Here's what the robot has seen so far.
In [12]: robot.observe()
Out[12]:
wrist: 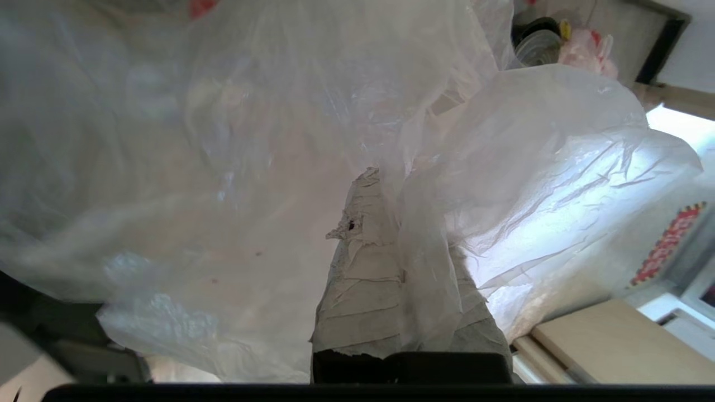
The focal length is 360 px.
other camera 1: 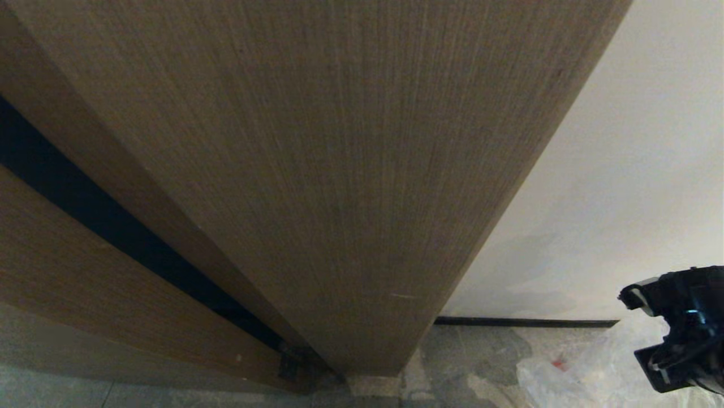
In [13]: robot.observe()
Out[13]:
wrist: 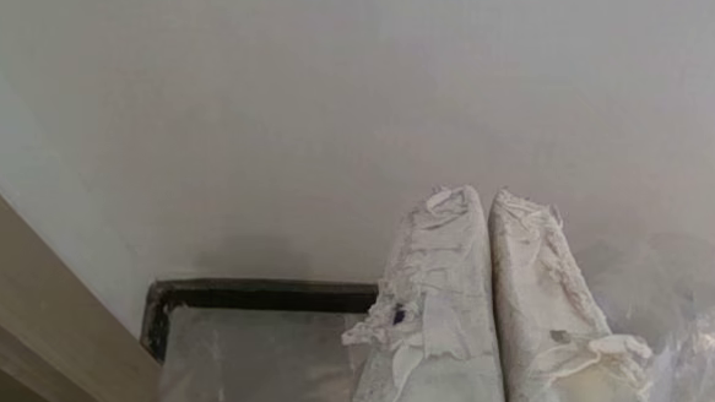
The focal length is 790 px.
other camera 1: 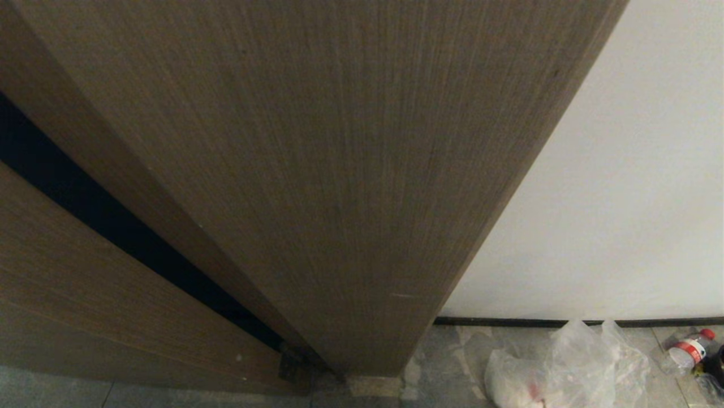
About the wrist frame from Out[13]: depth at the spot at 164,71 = 517 millimeters
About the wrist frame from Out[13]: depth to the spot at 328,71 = 507 millimeters
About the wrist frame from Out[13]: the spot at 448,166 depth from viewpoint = 587 millimeters
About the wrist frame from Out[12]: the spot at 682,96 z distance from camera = 1050 millimeters
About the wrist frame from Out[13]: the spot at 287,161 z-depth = 600 millimeters
